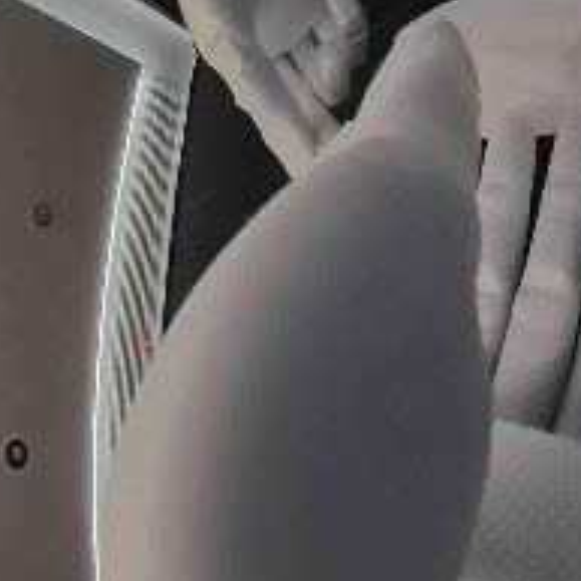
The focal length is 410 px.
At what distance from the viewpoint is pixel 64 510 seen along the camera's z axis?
1259 millimetres

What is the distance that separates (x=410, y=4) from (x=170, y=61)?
3.832ft

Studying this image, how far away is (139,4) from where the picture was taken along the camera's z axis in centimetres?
146.1

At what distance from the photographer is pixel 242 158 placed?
1.182m

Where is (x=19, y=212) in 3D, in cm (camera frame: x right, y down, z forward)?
(-89.1, -16.9, 121.2)

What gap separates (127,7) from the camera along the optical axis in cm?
143.1

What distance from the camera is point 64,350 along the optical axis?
1.308 m

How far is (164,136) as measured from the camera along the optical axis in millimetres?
1555

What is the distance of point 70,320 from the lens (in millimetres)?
1329

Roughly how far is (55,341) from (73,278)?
0.177 metres

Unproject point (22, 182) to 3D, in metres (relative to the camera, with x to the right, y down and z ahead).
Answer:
(-0.893, -0.247, 1.216)

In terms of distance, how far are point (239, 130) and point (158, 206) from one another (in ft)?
1.619

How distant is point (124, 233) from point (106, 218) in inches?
3.08

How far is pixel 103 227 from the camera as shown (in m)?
1.411

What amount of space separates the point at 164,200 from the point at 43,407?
733mm

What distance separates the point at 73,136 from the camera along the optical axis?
1.332 metres

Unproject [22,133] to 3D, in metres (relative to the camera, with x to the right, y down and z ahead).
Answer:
(-0.913, -0.373, 1.213)

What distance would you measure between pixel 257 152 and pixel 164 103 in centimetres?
66.2
